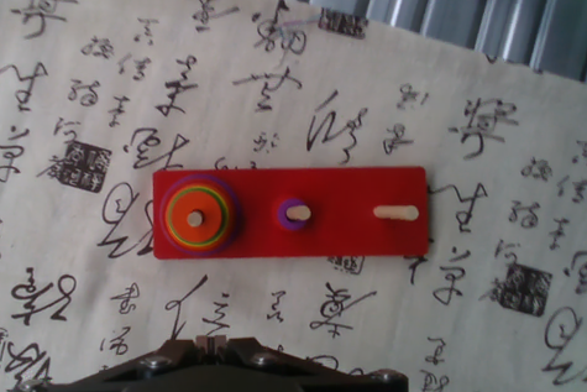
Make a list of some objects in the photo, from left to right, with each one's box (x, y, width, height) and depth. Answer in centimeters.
- red wooden peg board: [153, 167, 276, 91], 36.3 cm
- orange ring: [172, 189, 50, 55], 32.2 cm

